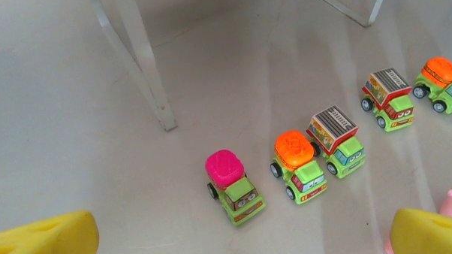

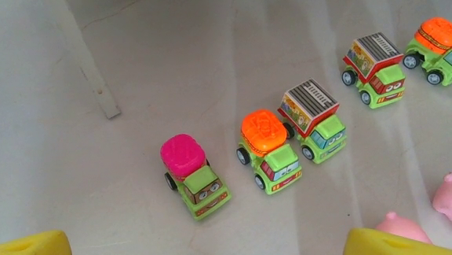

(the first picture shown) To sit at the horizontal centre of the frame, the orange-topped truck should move left.
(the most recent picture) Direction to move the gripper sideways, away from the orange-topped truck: left.
